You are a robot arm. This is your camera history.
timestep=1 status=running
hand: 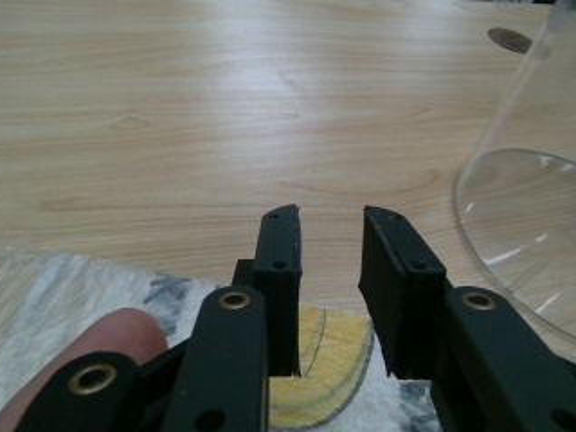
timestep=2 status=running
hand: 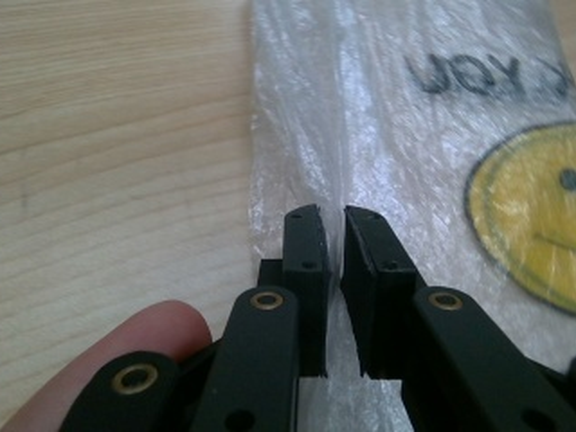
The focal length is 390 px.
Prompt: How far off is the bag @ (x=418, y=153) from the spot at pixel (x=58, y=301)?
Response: 109 mm.

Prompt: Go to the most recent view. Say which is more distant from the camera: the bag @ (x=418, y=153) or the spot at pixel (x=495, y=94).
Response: The spot at pixel (x=495, y=94).

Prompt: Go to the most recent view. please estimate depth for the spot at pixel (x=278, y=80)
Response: 121 mm.

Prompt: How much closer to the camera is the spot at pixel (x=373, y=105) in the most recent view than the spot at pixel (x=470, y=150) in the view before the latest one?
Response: 137 mm.

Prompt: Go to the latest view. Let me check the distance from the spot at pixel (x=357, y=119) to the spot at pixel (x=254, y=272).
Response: 54 mm.

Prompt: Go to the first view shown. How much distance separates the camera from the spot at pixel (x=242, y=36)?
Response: 307 mm.

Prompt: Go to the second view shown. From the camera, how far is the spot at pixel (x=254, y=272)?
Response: 113 mm.

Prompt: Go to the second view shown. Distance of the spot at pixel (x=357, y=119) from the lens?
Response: 116 mm.

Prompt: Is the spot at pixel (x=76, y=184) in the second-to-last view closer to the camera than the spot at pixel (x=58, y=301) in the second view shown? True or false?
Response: False.

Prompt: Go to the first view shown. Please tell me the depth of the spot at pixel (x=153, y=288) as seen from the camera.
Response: 168 mm.

